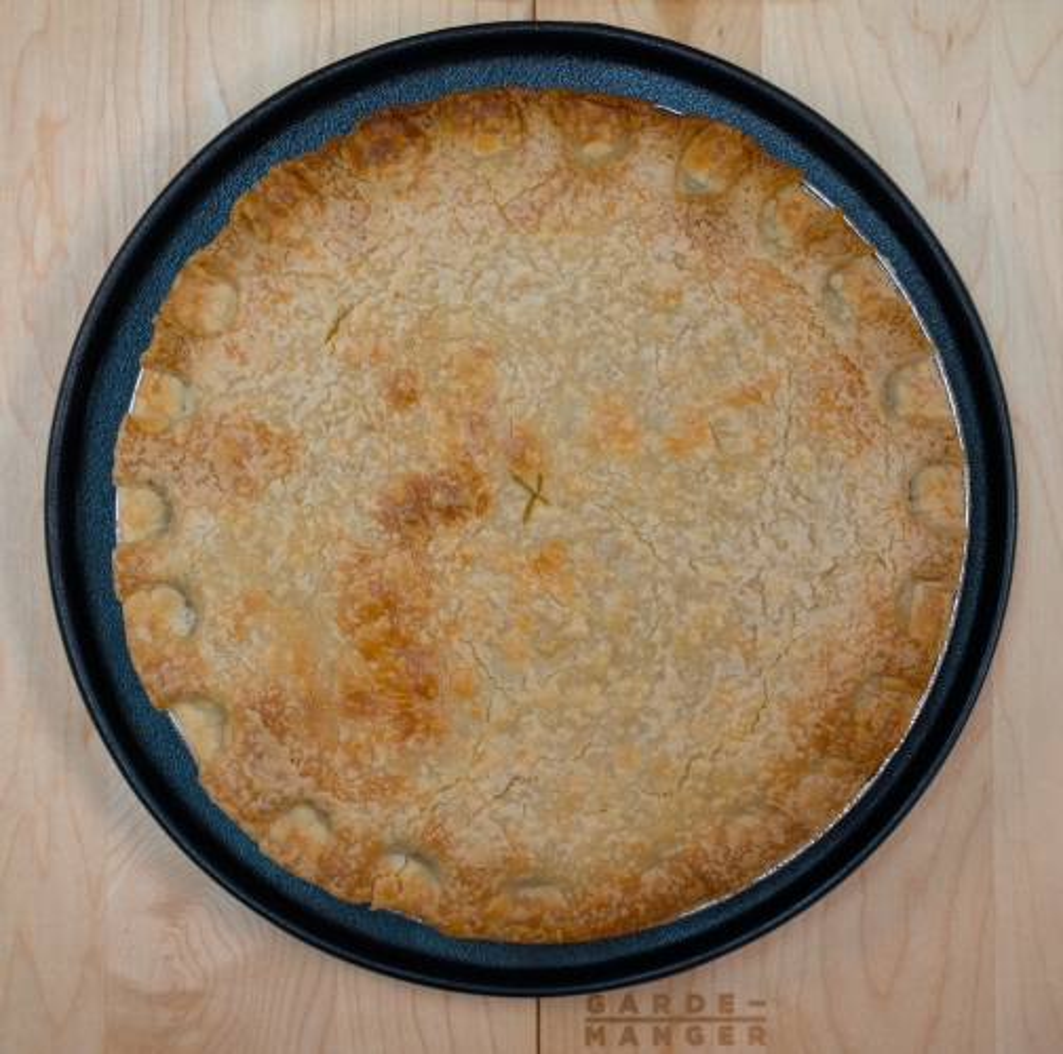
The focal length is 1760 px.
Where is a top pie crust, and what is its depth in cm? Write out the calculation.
Position in the image: (538, 513)
Edges: (488, 937), (589, 95)
Size in pixels = √((589 − 488)² + (937 − 95)²) = 848 px
Real size ≈ 25.5 cm
Distance = focal length × real size / size in pixels = 1760 × 25.5 / 848 = 52.9 cm
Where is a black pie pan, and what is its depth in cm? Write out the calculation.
Position in the image: (112, 395)
Edges: (264, 909), (737, 74)
Size in pixels = √((737 − 264)² + (909 − 74)²) = 960 px
Real size ≈ 30.3 cm
Distance = focal length × real size / size in pixels = 1760 × 30.3 / 960 = 55.5 cm
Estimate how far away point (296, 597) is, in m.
0.53
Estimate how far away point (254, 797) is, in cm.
52.7
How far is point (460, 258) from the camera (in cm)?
53.4
